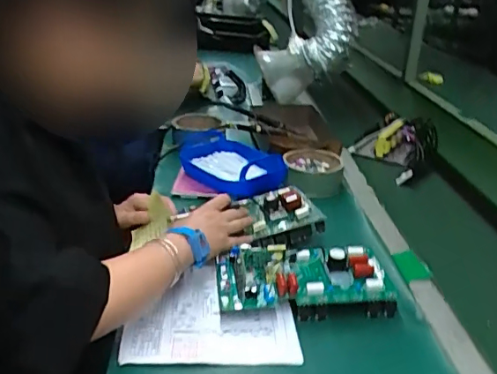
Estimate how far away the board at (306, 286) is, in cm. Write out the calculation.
Endpoints: (217, 281), (391, 283)
Actual size ≈ 23.6 cm
Size in pixels = √((391 - 217)² + (283 - 281)²) = 174 px
Focal length ≈ 520 px
Distance = focal length × actual size / size in pixels = 520 × 23.6 / 174 = 70.5 cm
